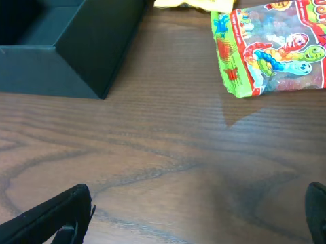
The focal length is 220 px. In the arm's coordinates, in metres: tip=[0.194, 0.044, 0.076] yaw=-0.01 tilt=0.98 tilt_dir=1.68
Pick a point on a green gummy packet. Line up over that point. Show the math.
Green gummy packet: pixel (305, 47)
Where the gripper would land: (213, 224)
Offset right in the image: about 0.096 m
Offset up in the image: about 0.149 m
Image right, in the arm's axes = (cos(yaw), sin(yaw)) = (cos(-0.01), sin(-0.01)) = (1.000, -0.010)
Image up, in the arm's axes = (-sin(yaw), cos(yaw)) = (0.010, 1.000)
Move = offset right * image right + offset up * image up = 0.096 * (1.000, -0.010) + 0.149 * (0.010, 1.000) = (0.097, 0.148) m
Target = tip + move = (0.194, 0.044) + (0.097, 0.148) = (0.291, 0.192) m
Distance to move = sqrt(0.097^2 + 0.148^2) = 0.177 m
Already lined up (within 0.02 m)? 0.177 >= 0.02, so no
